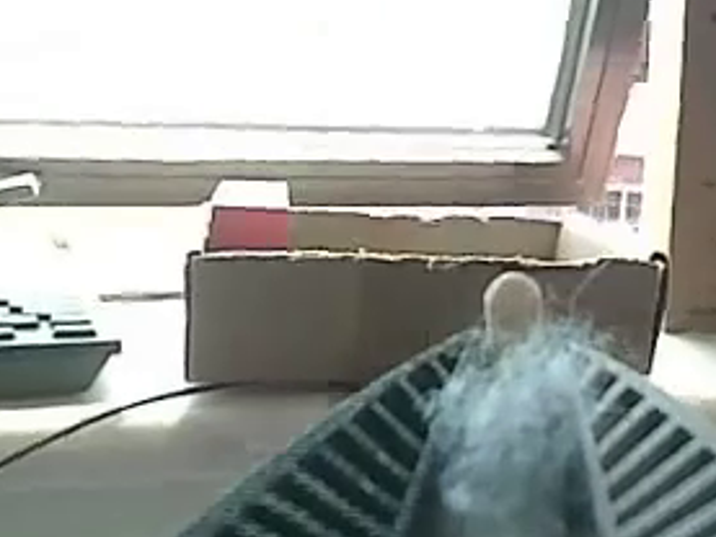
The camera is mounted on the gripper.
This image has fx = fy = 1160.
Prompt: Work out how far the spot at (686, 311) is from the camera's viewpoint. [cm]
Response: Approx. 55.3 centimeters

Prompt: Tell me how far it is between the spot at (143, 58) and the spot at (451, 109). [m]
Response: Approx. 0.223 meters

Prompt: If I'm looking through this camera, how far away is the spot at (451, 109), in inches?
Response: Approx. 34.6 inches

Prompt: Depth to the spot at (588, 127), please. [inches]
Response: Approx. 33.1 inches

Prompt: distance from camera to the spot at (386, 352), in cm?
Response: Approx. 45.1 centimeters

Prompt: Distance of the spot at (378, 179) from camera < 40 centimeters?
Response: No

